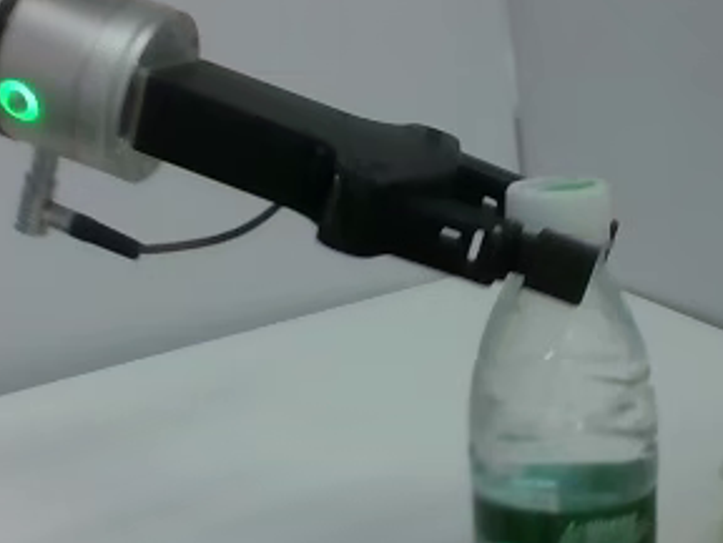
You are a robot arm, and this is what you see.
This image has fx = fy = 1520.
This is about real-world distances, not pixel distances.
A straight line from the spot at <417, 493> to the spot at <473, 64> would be 38 cm long.
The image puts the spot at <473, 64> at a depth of 100 cm.
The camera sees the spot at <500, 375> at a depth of 49 cm.
